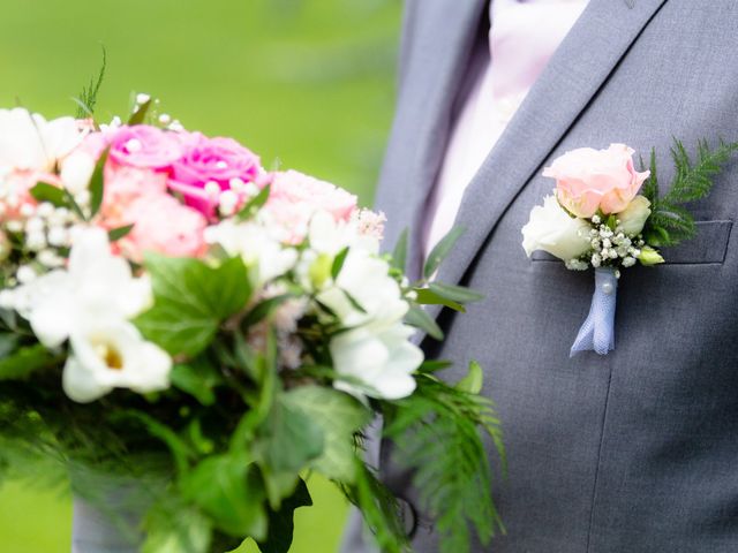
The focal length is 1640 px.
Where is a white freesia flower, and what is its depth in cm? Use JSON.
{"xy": [82, 290], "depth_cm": 66.5}
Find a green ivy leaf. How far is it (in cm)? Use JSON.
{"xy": [191, 301], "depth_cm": 67.1}
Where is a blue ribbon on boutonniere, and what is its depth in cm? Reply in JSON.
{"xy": [600, 316], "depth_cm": 85.1}
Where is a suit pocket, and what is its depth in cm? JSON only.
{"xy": [687, 249], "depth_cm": 85.5}
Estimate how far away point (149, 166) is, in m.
0.719
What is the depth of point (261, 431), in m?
0.661
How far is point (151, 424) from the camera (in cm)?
67.2
